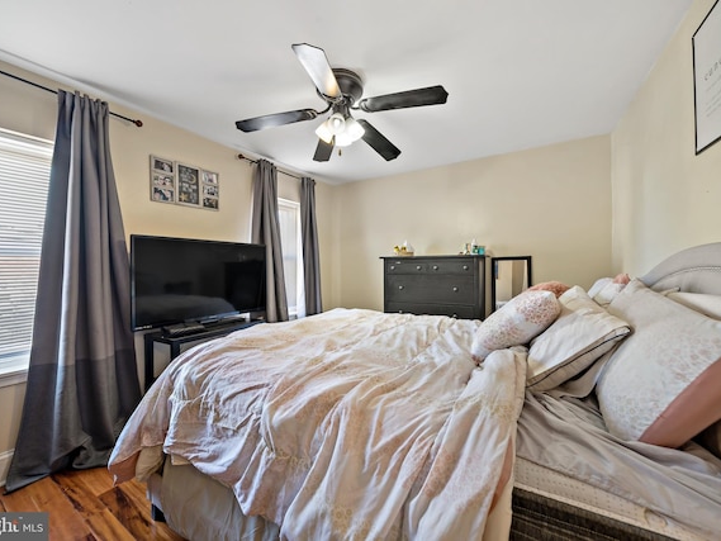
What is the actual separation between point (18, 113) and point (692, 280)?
3630 mm

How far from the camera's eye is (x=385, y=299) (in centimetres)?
338

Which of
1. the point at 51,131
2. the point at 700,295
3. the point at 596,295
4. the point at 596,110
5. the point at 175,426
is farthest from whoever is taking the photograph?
the point at 596,110

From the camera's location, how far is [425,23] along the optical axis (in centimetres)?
146

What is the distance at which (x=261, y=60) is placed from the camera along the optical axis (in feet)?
5.70

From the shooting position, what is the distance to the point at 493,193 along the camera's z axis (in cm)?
321

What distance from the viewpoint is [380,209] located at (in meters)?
3.97

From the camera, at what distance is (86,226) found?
75.5 inches

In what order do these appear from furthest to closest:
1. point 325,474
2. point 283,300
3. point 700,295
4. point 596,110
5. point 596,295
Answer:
point 283,300 > point 596,110 > point 596,295 > point 700,295 > point 325,474

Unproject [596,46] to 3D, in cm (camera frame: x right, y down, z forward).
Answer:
(133, -127, 160)

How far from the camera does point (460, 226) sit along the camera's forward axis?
340 centimetres

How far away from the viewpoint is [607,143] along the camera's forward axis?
2686mm

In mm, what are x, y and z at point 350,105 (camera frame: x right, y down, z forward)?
(-65, -1117, 1956)

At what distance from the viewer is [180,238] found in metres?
2.37

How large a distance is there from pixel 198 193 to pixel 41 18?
1.37m

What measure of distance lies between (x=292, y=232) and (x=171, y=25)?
2.40 m

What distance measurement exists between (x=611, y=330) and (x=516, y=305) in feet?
1.23

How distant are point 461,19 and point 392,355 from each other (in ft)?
5.56

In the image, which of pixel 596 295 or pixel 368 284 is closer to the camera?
pixel 596 295

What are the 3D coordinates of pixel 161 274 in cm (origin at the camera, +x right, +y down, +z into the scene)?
(-151, 3, 222)

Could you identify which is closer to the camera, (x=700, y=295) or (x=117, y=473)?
(x=700, y=295)

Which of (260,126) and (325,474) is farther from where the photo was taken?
(260,126)

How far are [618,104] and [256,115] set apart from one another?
9.34 ft
